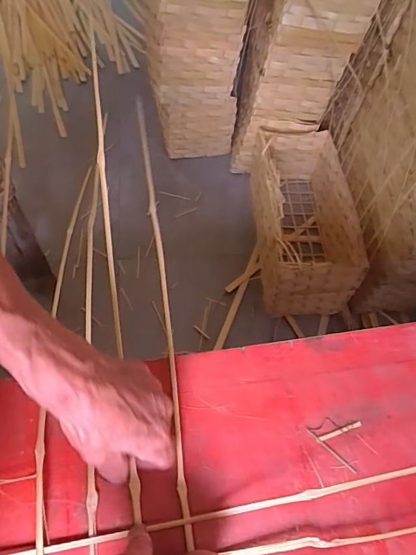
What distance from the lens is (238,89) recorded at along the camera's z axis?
40.73 inches

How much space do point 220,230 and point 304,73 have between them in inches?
16.41

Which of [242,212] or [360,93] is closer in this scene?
[360,93]

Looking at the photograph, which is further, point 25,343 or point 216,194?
point 216,194

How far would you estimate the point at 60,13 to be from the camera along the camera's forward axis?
1.475 meters

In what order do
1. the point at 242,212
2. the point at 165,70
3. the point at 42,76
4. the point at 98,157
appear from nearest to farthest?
the point at 98,157
the point at 165,70
the point at 242,212
the point at 42,76

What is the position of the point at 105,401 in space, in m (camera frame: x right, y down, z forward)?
(-0.073, 0.089, 0.300)

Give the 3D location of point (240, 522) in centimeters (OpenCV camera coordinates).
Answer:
(2.9, 21.7, 37.4)

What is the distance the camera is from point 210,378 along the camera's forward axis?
0.431m

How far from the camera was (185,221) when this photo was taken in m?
1.129

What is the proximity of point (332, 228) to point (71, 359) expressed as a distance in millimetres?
874

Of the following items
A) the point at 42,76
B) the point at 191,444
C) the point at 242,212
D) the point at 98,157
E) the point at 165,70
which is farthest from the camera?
the point at 42,76

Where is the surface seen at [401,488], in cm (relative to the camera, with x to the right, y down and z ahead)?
(17.9, 19.4, 38.7)

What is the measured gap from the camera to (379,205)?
84.7 centimetres

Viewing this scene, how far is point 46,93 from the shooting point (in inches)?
50.89

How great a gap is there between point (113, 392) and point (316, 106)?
92.1 centimetres

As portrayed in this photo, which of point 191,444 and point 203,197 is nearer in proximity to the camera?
point 191,444

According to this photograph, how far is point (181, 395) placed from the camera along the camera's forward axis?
1.389 feet

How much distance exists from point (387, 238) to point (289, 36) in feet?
1.458

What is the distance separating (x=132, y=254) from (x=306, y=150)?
52.7 centimetres

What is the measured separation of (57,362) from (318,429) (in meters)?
0.261

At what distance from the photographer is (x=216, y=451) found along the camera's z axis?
401mm

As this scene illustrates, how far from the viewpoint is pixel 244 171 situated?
118.1 centimetres
